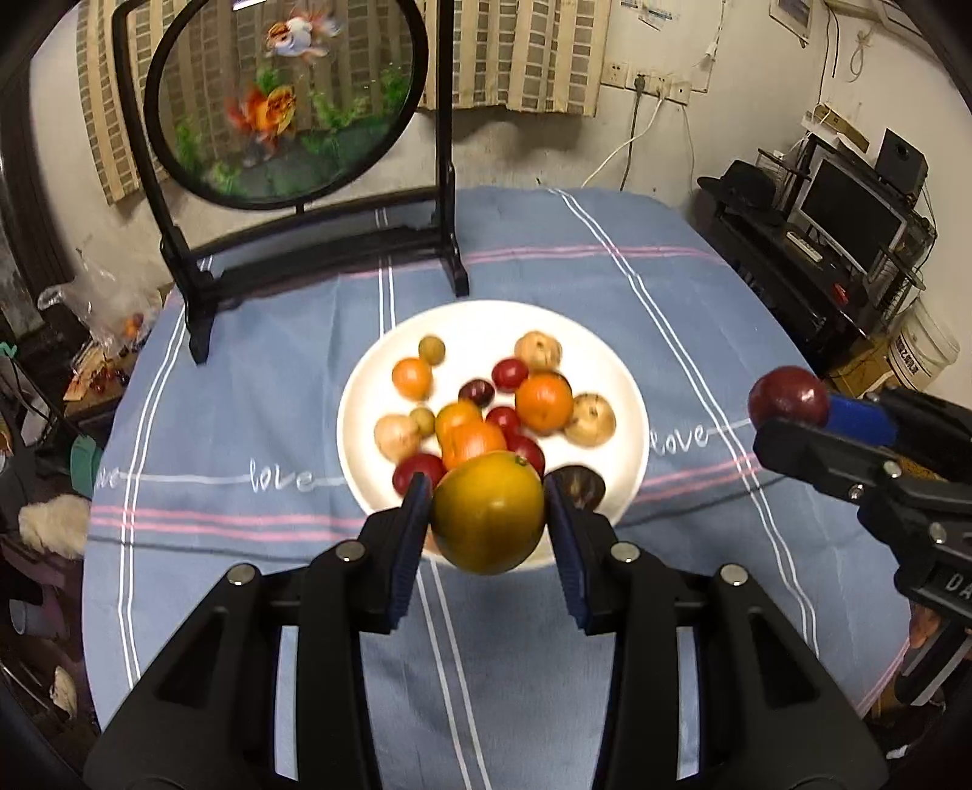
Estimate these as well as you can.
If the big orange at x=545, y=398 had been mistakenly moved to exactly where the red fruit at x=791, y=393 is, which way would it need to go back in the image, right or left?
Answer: Left
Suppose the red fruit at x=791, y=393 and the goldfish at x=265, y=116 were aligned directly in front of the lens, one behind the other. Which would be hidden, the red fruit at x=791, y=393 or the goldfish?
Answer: The goldfish
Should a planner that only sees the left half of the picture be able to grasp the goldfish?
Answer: Yes
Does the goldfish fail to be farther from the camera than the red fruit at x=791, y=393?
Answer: No
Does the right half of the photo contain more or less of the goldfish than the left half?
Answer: Less
